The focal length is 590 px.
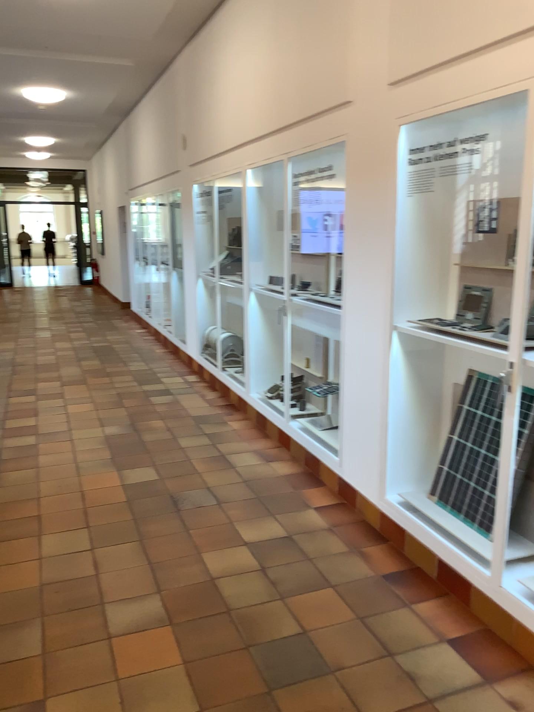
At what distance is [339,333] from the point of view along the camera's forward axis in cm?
347

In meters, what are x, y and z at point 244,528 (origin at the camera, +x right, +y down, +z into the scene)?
(-0.12, 1.00, 3.27)

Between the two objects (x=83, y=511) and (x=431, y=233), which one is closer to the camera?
(x=431, y=233)

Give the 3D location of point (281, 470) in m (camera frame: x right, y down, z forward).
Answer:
(0.10, 0.84, 4.06)

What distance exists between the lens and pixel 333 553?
118 inches

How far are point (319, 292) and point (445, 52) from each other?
87.5 inches

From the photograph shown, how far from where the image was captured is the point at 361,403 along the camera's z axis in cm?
335

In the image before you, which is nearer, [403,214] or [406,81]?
[406,81]

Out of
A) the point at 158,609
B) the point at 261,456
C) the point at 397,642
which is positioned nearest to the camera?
the point at 397,642

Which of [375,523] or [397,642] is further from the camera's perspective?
[375,523]

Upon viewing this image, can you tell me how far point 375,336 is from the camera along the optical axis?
319 centimetres

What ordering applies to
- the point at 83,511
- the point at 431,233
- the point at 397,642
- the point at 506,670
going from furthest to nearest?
the point at 83,511 → the point at 431,233 → the point at 397,642 → the point at 506,670

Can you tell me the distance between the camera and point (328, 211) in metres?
4.50

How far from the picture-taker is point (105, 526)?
3283mm

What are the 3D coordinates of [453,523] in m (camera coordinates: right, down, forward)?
(0.90, 0.84, 2.82)

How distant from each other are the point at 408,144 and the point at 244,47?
217 centimetres

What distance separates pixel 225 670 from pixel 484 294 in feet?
6.49

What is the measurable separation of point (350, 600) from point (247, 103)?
3568mm

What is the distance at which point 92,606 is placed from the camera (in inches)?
102

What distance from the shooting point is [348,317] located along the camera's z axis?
337 cm

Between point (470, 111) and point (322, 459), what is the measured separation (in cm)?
226

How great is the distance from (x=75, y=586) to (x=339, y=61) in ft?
9.87

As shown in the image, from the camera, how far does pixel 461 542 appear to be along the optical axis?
272cm
